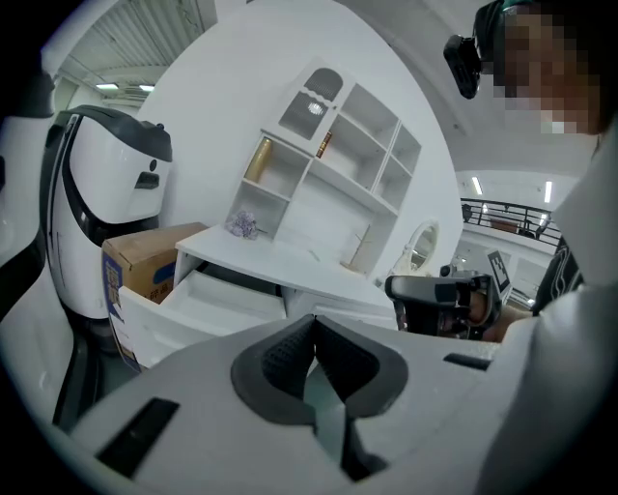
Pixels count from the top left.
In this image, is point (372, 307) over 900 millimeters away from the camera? No.
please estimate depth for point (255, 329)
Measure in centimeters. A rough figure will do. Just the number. 8
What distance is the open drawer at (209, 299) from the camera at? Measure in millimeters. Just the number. 436
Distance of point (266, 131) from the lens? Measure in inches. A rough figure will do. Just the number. 22
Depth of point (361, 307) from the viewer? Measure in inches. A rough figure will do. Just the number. 22
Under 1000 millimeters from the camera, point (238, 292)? Yes.
